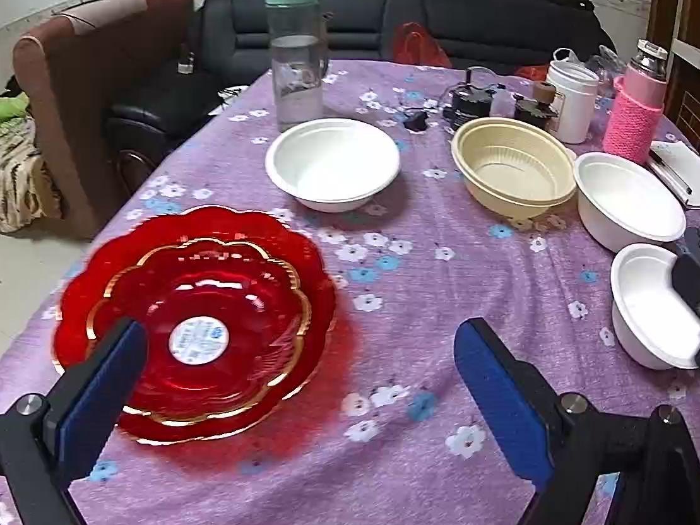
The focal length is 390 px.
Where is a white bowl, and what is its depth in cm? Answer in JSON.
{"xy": [332, 165], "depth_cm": 43.4}
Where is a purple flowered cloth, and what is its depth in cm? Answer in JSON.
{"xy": [391, 495], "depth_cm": 17.7}
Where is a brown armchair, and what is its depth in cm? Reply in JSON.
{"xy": [93, 51], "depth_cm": 117.0}
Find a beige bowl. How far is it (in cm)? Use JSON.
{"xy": [514, 168], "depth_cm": 42.0}
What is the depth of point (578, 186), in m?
0.31
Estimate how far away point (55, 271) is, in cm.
140.3
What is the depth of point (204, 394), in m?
0.23
